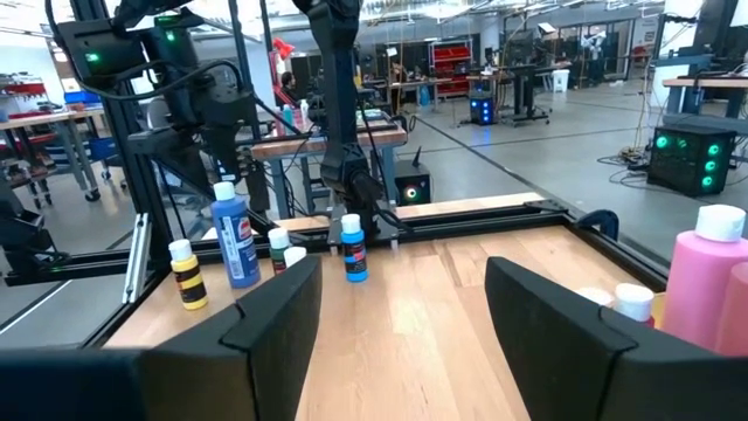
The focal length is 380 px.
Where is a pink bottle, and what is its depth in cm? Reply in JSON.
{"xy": [710, 246], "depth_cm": 29.9}
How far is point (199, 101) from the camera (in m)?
0.48
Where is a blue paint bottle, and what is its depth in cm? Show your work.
Pixel: (229, 206)
Edge pixels: (218, 238), (250, 231)
Size in pixels = √((250 − 218)² + (238 − 231)²) = 33 px
Actual size ≈ 4.7 cm
Distance = focal length × actual size ÷ size in pixels = 380 × 4.7 ÷ 33 = 54.1 cm
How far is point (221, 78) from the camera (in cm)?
49.8
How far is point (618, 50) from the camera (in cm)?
540.9
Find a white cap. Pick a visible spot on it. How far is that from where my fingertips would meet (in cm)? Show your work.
Where the fingertips would meet: pixel (409, 272), depth ≈ 10.9 cm
White cap: pixel (720, 221), depth ≈ 29.6 cm
Ahead = object depth − fingertip depth = 29.6 − 10.9 = 18.7 cm
Right of the fingertips ≈ 26.3 cm
Down from the fingertips ≈ -0.7 cm
Straight-line distance = √(ahead² + right² + down²) = √(18.7² + 26.3² + (-0.7)²) = 32.3 cm
